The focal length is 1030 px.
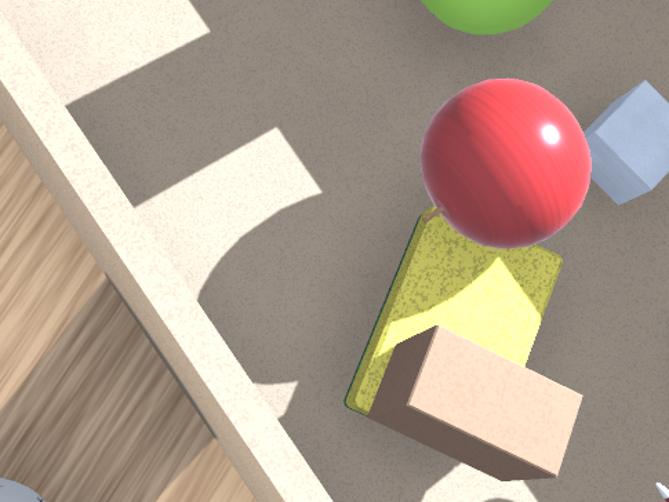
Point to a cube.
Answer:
(637, 142)

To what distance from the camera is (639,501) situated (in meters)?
0.516

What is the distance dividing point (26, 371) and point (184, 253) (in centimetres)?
9.1

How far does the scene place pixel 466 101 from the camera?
441mm

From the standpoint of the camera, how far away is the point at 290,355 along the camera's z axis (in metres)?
0.500

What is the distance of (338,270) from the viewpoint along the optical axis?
510 mm

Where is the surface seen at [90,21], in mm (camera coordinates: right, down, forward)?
(-122, -114, 510)

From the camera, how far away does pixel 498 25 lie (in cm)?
49.5

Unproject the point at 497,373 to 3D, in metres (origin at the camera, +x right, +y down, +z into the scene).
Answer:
(0.066, 0.050, 0.424)

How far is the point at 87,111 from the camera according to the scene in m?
0.502

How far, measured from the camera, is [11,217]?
49.1cm

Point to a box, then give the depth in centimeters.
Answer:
(476, 406), 41.9 centimeters

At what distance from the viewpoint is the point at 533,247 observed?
0.492 metres
